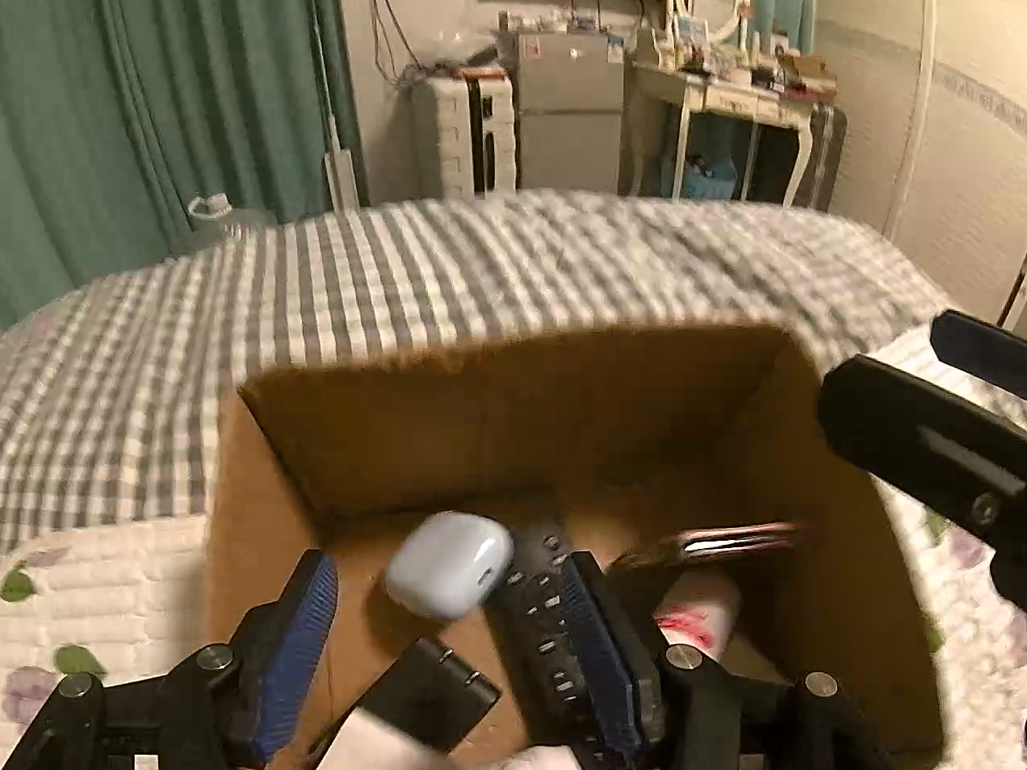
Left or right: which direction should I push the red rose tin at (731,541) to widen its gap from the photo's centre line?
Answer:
Right.
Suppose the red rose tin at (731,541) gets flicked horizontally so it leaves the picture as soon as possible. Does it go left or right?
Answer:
Right.
